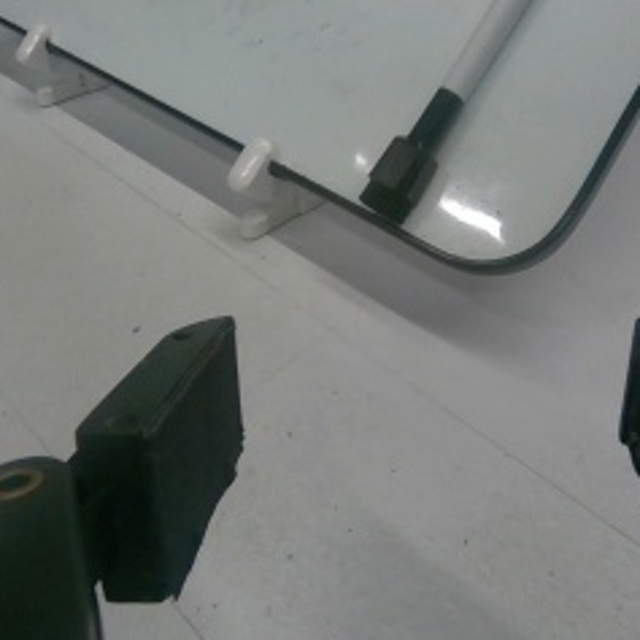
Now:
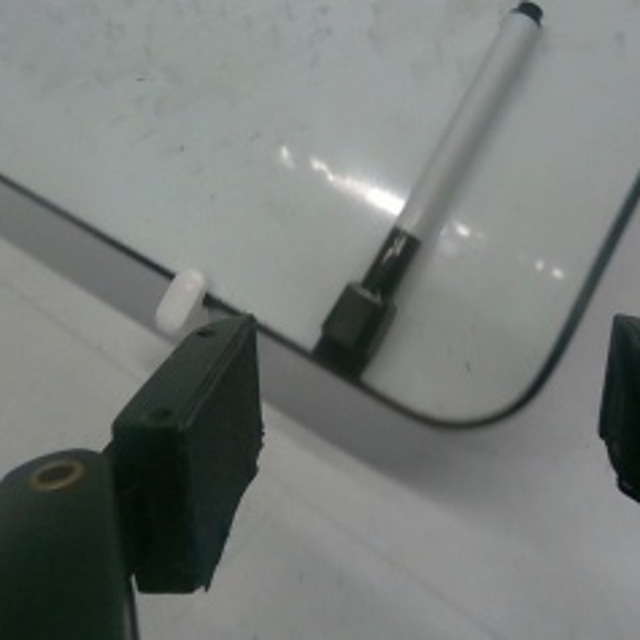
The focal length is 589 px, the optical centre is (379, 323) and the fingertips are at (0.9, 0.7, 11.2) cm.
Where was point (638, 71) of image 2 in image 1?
out of view
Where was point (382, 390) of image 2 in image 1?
[419, 238]
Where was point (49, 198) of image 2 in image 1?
[144, 89]
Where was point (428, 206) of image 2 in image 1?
[471, 70]
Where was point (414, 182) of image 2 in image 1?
[460, 50]
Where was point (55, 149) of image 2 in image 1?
[154, 49]
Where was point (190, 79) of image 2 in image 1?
out of view
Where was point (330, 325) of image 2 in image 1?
[377, 172]
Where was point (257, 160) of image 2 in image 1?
[325, 47]
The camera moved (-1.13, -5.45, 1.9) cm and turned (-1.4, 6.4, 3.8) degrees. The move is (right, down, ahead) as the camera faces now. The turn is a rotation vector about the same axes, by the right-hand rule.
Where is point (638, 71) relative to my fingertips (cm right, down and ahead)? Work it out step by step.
Same point in image 1: out of view, so can't triangulate
Estimated depth ≈ 16.5 cm
Right of the camera = (x - centre x) × depth / focal length = (638 - 379) × 16.5 / 589 = 7.3 cm
Down from the camera = (y - centre y) × depth / focal length = (71 - 323) × 16.5 / 589 = -7.1 cm
Offset = (right, down, depth) - fingertips = (7.3, -7.1, 16.5) - (0.9, 0.7, 11.2) = (6.4, -7.8, 5.3) cm
Would closing now pinch that exact spot? no
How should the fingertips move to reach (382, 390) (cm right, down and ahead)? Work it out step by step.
Same point in image 1: (419, 238)
Lens distortion: small
With the camera's turn undone = (419, 238) rotated by (1.4, -6.4, -3.8) degrees = (347, 223)
Shift in y = 223 - 390 = -167 px
Pixels from centre = 223 - 323 = -100 px
Depth = (focal length × move down - pixels from centre × move ahead) / shift = (589 × (-5.45) - (-100) × 1.9) / (-167) = (-3210.05 - (-190)) / (-167) = -3020.05 / (-167) = 18.1 cm
Right of the camera = (x - centre x) × depth / focal length = (382 - 379) × 18.1 / 589 = 0.1 cm
Down from the camera = (y - centre y) × depth / focal length = (390 - 323) × 18.1 / 589 = 2.1 cm
Offset = (right, down, depth) - fingertips = (0.1, 2.1, 18.1) - (0.9, 0.7, 11.2) = (-0.8, 1.4, 6.9) cm
Would closing now pinch that exact spot? no
